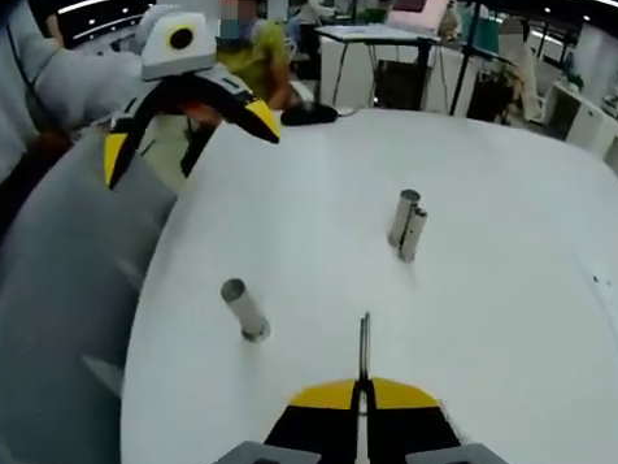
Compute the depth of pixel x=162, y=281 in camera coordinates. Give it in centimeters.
27.1 cm.

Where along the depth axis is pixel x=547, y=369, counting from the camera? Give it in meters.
0.163 m.

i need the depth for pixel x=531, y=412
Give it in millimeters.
140 mm.

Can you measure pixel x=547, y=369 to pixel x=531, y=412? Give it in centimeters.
5.0 cm.

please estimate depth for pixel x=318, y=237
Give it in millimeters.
300 mm.

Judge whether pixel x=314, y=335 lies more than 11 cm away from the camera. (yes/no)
Yes.

